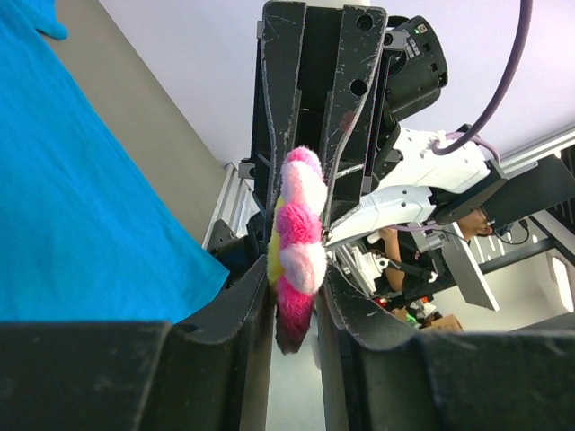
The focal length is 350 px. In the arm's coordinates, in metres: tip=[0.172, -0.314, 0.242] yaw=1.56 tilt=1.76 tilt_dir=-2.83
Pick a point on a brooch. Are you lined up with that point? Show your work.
Brooch: pixel (296, 234)
Where the gripper would land if lowered vertically: left of the image
Offset right in the image ~ -0.033 m, after correcting for the viewing angle (in raw pixels, the point is right of the landing spot)
Offset up in the image ~ -0.043 m
Image right, in the arm's axes = (cos(yaw), sin(yaw)) = (cos(1.56), sin(1.56)) = (0.011, 1.000)
Image up, in the arm's axes = (-sin(yaw), cos(yaw)) = (-1.000, 0.011)
Move = offset right * image right + offset up * image up = -0.033 * (0.011, 1.000) + (-0.043) * (-1.000, 0.011) = (0.043, -0.033) m
New position = tip + move = (0.172, -0.314) + (0.043, -0.033) = (0.215, -0.347) m
Length of the move = sqrt(0.043**2 + (-0.033)**2) = 0.054 m
Lined up (within 0.02 m)? 0.054 >= 0.02, so no
